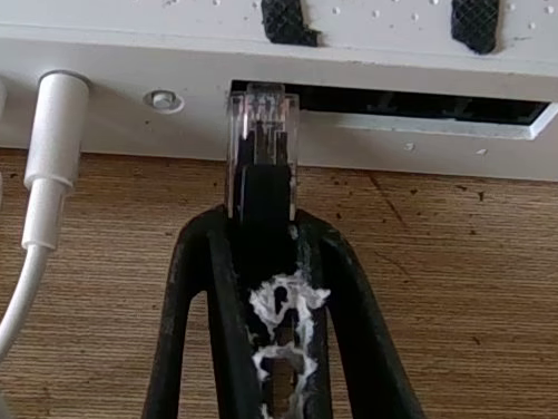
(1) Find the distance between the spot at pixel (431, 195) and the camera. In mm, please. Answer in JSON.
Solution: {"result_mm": 145}
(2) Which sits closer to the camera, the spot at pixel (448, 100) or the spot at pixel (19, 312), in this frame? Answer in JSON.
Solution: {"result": "spot at pixel (19, 312)"}
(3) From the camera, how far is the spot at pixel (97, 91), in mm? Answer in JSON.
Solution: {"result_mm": 117}
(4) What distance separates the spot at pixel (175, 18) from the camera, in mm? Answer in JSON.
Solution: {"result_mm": 110}
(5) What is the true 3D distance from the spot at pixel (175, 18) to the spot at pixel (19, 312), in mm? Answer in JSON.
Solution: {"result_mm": 50}
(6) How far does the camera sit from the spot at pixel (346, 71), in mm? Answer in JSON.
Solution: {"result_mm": 115}
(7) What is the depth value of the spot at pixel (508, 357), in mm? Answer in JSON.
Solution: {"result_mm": 133}
